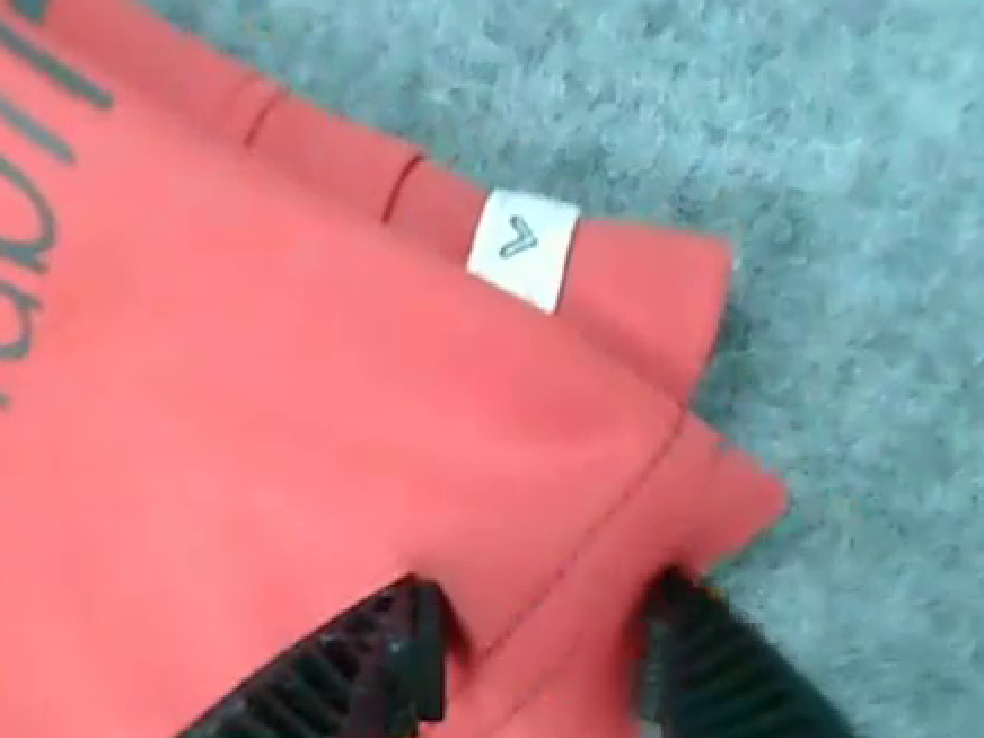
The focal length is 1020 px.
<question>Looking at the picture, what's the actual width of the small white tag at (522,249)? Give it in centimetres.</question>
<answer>That'd be about 1.2 cm.</answer>
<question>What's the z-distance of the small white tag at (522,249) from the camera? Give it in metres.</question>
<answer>It's roughly 0.124 m from the lens.</answer>
